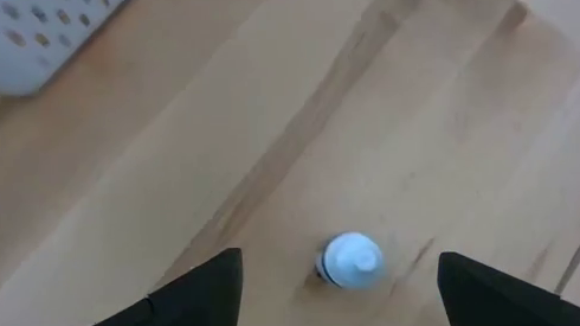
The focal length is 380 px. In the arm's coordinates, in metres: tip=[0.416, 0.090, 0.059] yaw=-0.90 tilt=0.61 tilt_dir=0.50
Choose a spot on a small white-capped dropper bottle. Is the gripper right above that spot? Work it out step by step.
Small white-capped dropper bottle: at (350, 263)
Where the gripper would land: (341, 266)
Gap right in the picture ≈ 0.002 m
Gap up in the picture ≈ 0.001 m
Picture right, in the arm's axes = (cos(yaw), sin(yaw)) = (cos(-0.90), sin(-0.90)) = (0.622, -0.783)
Picture up, in the arm's axes = (-sin(yaw), cos(yaw)) = (0.783, 0.622)
Move = gap right * picture right + gap up * picture up = 0.002 * (0.622, -0.783) + 0.001 * (0.783, 0.622) = (0.002, -0.001) m
Target = tip + move = (0.416, 0.090) + (0.002, -0.001) = (0.418, 0.089) m
Distance to move = sqrt(0.002^2 + (-0.001)^2) = 0.002 m
Lined up (within 0.02 m)? 0.002 < 0.02, so yes
